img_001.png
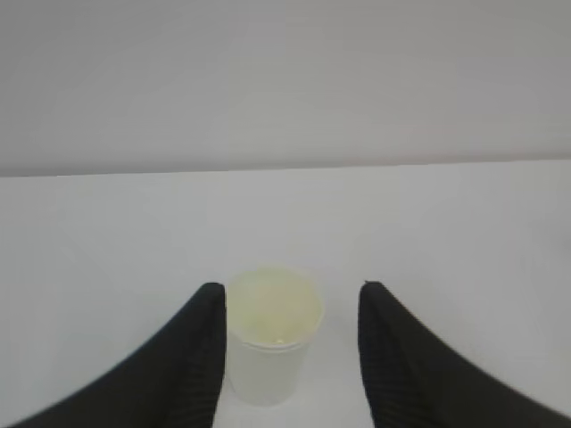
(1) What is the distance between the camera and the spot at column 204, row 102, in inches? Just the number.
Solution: 21.0
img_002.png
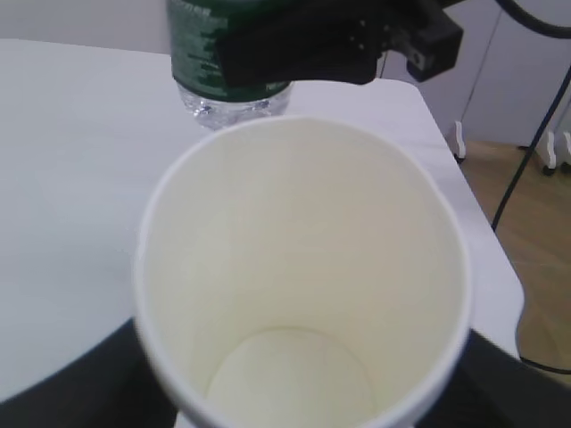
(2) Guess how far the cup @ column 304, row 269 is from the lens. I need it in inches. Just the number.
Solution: 5.3
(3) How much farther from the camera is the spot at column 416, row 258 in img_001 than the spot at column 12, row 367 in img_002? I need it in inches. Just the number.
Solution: 10.1
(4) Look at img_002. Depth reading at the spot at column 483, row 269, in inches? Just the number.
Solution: 11.9
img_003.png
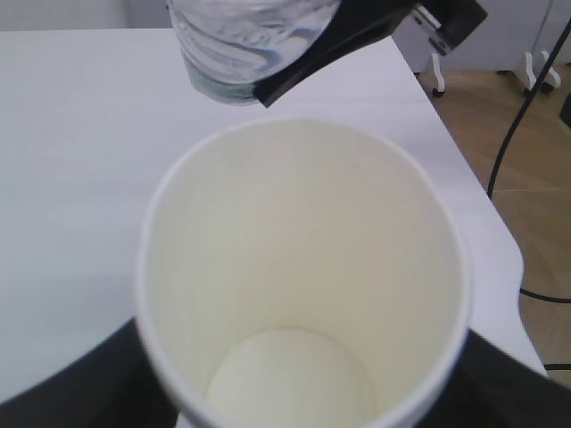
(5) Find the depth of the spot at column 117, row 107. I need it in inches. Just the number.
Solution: 15.6
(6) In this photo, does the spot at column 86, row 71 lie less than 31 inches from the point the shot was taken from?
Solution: yep
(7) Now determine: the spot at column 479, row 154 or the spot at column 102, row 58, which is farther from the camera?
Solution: spot at column 479, row 154
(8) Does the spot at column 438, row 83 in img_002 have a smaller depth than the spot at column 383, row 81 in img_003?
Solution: nope
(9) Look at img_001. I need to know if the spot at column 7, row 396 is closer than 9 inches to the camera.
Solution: nope
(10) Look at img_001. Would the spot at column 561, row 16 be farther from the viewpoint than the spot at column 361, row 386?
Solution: yep
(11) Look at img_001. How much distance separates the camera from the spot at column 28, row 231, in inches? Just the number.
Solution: 17.7
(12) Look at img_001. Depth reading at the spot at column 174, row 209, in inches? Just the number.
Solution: 19.6
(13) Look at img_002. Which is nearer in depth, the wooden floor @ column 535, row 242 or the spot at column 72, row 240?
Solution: spot at column 72, row 240
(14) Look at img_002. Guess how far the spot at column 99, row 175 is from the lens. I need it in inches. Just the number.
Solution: 13.5
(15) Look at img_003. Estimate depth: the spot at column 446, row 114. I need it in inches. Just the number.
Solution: 62.8
